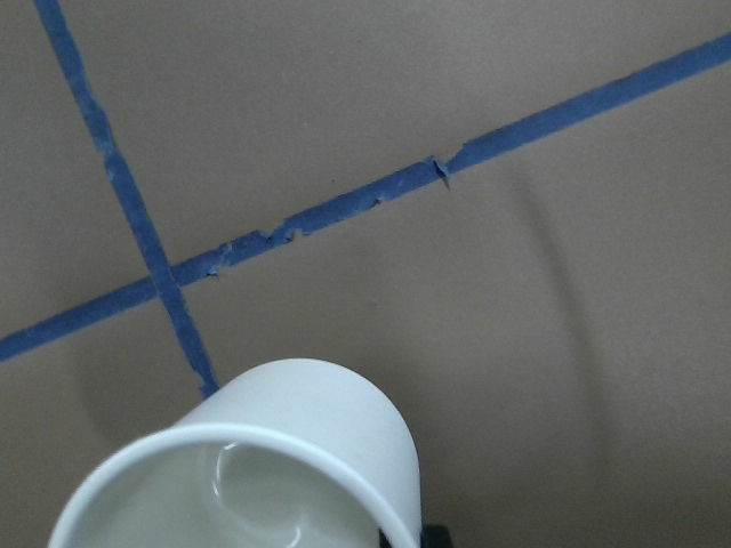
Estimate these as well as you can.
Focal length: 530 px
Is distance camera to the point at (49, 34) smaller than 10cm? (yes/no)
=> No.
How far off is the point at (555, 117) from whoever took this picture, in cm?
=> 20.6cm.
the depth at the point at (668, 408), in cm?
=> 21.0cm.
How far from the point at (352, 477) is the point at (49, 34), in cm?
=> 21.9cm.
Does the point at (352, 477) fall at a range of less than 7cm from the camera? (yes/no)
=> No.
